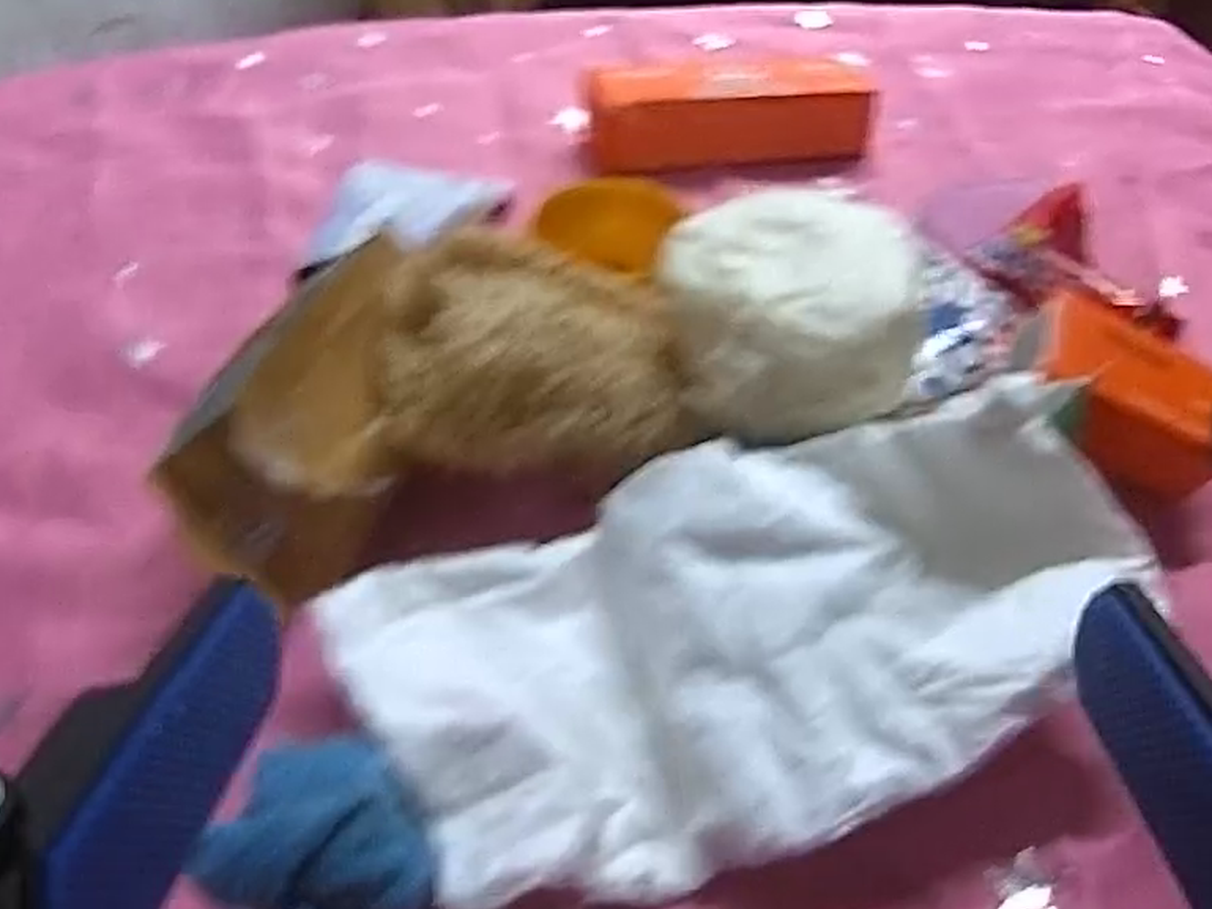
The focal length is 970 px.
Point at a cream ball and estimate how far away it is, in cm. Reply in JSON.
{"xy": [796, 315], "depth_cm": 17.3}
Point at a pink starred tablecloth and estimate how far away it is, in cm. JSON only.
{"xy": [0, 315], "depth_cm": 21.6}
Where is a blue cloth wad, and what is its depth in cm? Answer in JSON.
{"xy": [323, 859], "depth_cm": 10.8}
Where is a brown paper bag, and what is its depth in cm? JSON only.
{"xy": [284, 441], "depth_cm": 16.2}
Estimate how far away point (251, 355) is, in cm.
16.9
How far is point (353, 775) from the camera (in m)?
0.118
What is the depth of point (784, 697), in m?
0.140
